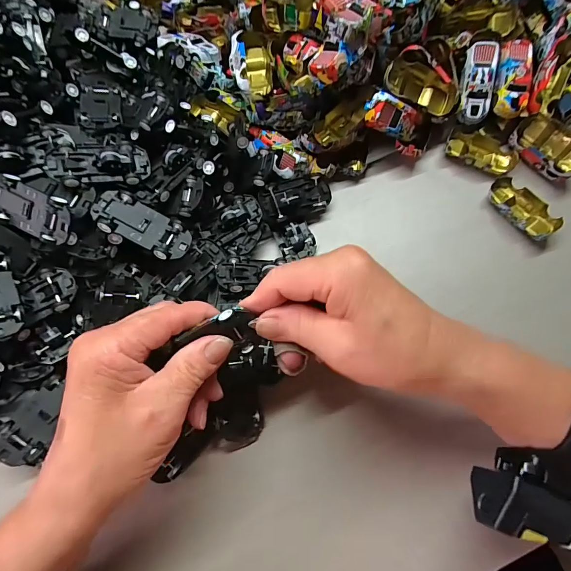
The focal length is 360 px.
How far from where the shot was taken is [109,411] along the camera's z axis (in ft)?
0.57

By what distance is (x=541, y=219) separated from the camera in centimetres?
30.3

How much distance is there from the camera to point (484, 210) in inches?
12.33

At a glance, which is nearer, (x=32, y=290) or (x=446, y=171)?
(x=32, y=290)

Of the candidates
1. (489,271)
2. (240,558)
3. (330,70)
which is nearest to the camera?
(240,558)

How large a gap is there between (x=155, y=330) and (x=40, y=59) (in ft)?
0.98

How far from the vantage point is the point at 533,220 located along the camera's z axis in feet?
1.00

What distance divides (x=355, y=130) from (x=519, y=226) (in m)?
0.16

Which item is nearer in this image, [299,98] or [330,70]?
[330,70]

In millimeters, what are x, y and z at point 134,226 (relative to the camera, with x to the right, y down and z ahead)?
(-103, -40, 252)

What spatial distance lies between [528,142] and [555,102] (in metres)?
0.04

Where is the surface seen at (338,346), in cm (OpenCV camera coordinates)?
(2.8, 3.2, 18.7)

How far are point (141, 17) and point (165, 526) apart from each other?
424 mm

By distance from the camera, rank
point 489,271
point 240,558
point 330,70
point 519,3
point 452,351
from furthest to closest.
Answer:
1. point 519,3
2. point 489,271
3. point 330,70
4. point 240,558
5. point 452,351

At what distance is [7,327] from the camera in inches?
9.09

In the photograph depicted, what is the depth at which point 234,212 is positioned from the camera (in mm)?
288

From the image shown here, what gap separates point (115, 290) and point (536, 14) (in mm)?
446

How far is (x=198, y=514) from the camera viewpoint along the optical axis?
0.25m

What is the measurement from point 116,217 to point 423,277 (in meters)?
0.24

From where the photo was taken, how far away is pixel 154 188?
27.5 centimetres

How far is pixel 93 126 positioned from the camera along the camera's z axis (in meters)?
0.29

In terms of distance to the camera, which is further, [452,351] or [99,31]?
[99,31]

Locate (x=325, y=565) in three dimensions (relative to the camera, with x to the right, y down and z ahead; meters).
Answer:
(0.027, 0.184, 0.235)
